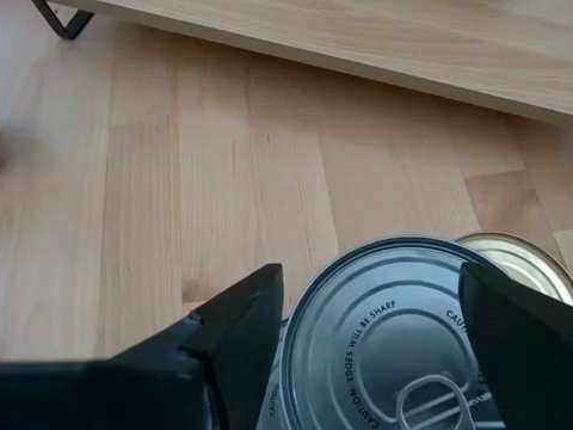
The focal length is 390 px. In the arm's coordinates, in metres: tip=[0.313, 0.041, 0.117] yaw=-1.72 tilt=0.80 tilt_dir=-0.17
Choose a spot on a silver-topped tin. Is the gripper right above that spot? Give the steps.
Silver-topped tin: pixel (398, 346)
Going straight down, the gripper lands at: (362, 302)
Gap right in the image ~ 0.011 m
Gap up in the image ~ -0.014 m
Image right, in the arm's axes = (cos(yaw), sin(yaw)) = (cos(-1.72), sin(-1.72)) = (-0.149, -0.989)
Image up, in the arm's axes = (-sin(yaw), cos(yaw)) = (0.989, -0.149)
Move = gap right * image right + gap up * image up = 0.011 * (-0.149, -0.989) + (-0.014) * (0.989, -0.149) = (-0.015, -0.009) m
Goal = tip + move = (0.313, 0.041) + (-0.015, -0.009) = (0.298, 0.032) m
Length of the move = sqrt((-0.015)**2 + (-0.009)**2) = 0.017 m
Lined up (within 0.02 m)? 0.017 < 0.02, so yes
